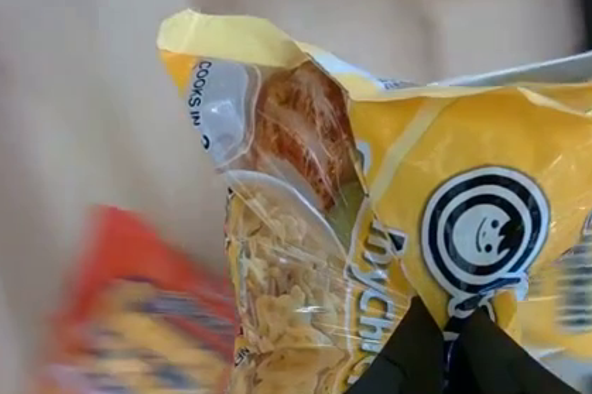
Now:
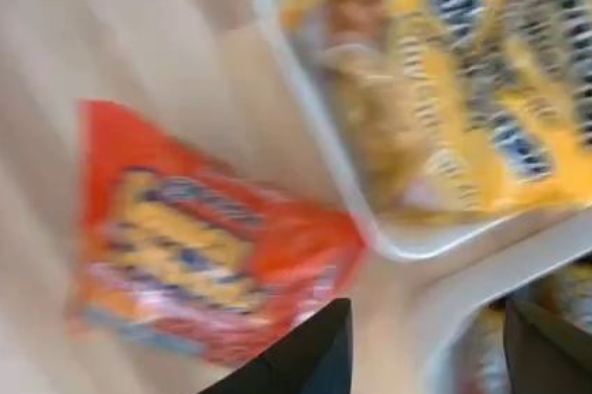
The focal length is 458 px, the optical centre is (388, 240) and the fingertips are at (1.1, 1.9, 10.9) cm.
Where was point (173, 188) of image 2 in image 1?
[168, 302]
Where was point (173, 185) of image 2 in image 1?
[168, 300]
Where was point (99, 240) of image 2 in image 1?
[71, 342]
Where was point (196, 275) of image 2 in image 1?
[172, 391]
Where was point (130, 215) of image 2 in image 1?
[115, 323]
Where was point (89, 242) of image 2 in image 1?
[58, 342]
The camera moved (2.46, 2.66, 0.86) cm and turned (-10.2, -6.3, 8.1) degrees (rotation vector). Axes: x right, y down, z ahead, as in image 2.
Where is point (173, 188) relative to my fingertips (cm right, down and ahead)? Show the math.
In image 1: (168, 302)
Lens distortion: small
Corrected for the turn = (168, 302) rotated by (10.2, 6.3, -8.1) degrees = (234, 245)
Disparity in x = 234 - 173 = 61 px
Pixels from centre = 234 - 388 = -154 px
Depth = (focal length * move right - pixels from centre * move ahead) / disparity = (458 * 2.46 - (-154) * 0.86) / 61 = (1126.68 - (-132.44)) / 61 = 1259.12 / 61 = 20.6 cm
Right of the camera = (x - centre x) * depth / focal length = (173 - 388) * 20.6 / 458 = -9.7 cm
Down from the camera = (y - centre y) * depth / focal length = (188 - 240) * 20.6 / 458 = -2.3 cm
From the fingertips = (right, down, depth) - fingertips = (-9.7, -2.3, 20.6) - (1.1, 1.9, 10.9) = (-10.8, -4.2, 9.7) cm
Is that point where the fingertips would close? no
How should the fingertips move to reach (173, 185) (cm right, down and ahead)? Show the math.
In image 1: (168, 300)
Lens distortion: small
Corrected for the turn = (168, 300) rotated by (10.2, 6.3, -8.1) degrees = (234, 243)
Disparity in x = 234 - 173 = 61 px
Pixels from centre = 234 - 388 = -154 px
Depth = (focal length * move right - pixels from centre * move ahead) / disparity = (458 * 2.46 - (-154) * 0.86) / 61 = (1126.68 - (-132.44)) / 61 = 1259.12 / 61 = 20.6 cm
Right of the camera = (x - centre x) * depth / focal length = (173 - 388) * 20.6 / 458 = -9.7 cm
Down from the camera = (y - centre y) * depth / focal length = (185 - 240) * 20.6 / 458 = -2.5 cm
From the fingertips = (right, down, depth) - fingertips = (-9.7, -2.5, 20.6) - (1.1, 1.9, 10.9) = (-10.8, -4.4, 9.7) cm
Is that point where the fingertips would close? no
